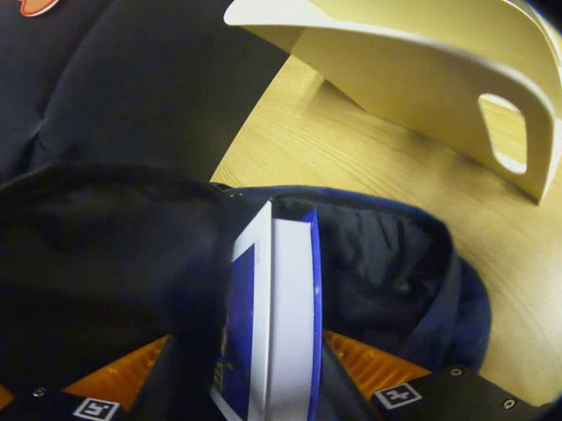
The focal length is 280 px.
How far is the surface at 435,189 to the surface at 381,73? 0.109 m
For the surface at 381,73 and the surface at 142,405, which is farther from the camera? The surface at 381,73
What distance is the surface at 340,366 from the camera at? 0.097 m
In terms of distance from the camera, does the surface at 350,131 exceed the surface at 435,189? Yes
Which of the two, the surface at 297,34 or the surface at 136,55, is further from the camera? The surface at 136,55
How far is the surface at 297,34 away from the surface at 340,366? 0.206 m
